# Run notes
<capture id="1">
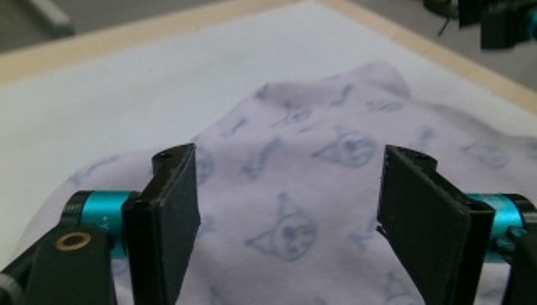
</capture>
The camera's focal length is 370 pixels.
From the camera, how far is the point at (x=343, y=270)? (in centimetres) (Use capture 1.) 18.6
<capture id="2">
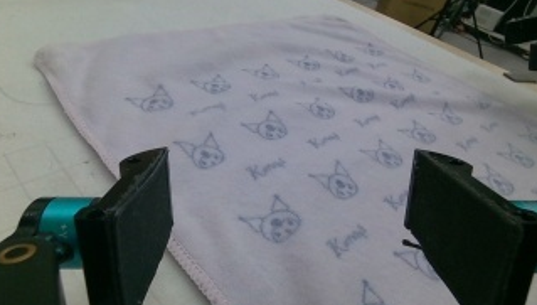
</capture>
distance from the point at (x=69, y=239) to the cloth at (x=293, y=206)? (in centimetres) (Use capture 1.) 14.9
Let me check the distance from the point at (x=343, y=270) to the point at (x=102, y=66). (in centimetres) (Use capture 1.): 24.9
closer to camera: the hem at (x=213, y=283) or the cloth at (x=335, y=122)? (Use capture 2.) hem
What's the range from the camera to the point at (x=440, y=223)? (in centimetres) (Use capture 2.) 8.7
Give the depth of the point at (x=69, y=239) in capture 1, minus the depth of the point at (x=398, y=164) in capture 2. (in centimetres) -18.4
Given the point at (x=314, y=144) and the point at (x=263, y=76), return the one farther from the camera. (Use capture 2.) point at (x=263, y=76)
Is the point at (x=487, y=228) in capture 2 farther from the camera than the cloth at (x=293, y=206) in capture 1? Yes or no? No
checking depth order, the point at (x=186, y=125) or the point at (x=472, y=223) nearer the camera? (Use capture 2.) point at (x=472, y=223)
